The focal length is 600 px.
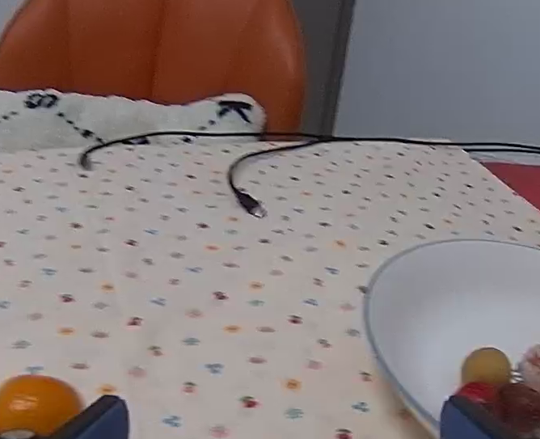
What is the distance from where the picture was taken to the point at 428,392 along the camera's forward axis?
272 mm

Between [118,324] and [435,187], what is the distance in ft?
1.11

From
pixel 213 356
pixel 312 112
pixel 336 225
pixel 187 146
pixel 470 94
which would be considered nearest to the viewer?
pixel 213 356

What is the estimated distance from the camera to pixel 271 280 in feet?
1.19

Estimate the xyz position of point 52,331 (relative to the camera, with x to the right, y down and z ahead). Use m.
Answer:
(-0.112, 0.056, 0.292)

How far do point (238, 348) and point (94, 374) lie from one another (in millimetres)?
74

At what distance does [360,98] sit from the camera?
178.5 centimetres

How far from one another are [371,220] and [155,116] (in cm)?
45.8

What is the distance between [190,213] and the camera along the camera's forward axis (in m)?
0.43

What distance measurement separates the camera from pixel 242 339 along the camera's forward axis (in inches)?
12.08

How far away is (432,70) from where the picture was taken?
56.73 inches

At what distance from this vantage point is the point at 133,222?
0.41m

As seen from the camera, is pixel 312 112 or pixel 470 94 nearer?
pixel 470 94

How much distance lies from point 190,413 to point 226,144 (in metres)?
0.35

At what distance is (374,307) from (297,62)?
1.963ft

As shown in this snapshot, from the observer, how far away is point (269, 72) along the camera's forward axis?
831 mm

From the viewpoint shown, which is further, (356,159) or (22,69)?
(22,69)

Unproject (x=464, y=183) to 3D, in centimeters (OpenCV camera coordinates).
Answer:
(18.7, -3.6, 56.0)

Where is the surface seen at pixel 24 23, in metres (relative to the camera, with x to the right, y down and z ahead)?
(-0.367, -0.297, 0.817)

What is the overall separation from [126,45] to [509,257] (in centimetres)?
70.5

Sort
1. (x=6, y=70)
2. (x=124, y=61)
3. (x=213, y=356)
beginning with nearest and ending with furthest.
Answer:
(x=213, y=356)
(x=6, y=70)
(x=124, y=61)

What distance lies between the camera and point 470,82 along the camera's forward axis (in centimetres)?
131.1

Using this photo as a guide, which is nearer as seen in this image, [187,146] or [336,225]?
[336,225]
